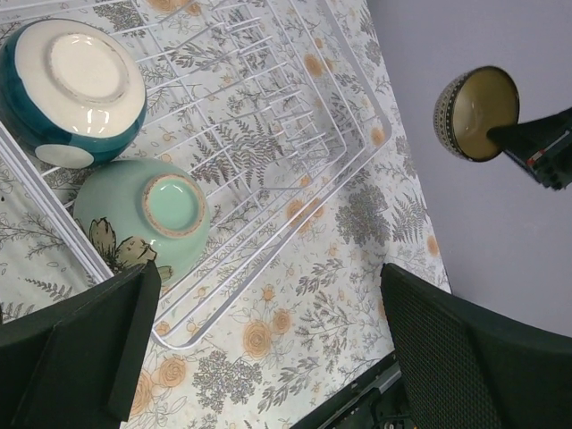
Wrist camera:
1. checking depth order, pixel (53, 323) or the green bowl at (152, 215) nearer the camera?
That would be pixel (53, 323).
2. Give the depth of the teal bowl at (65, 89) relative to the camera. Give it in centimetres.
It's about 26.0 centimetres away.
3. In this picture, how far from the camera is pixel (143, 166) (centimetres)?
I'd say 30.9 centimetres.
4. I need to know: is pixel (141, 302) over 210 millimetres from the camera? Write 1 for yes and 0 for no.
0
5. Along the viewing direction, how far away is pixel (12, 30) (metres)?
That's 0.327 metres.
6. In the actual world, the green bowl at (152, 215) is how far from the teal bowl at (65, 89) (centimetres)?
Just about 10.5 centimetres.
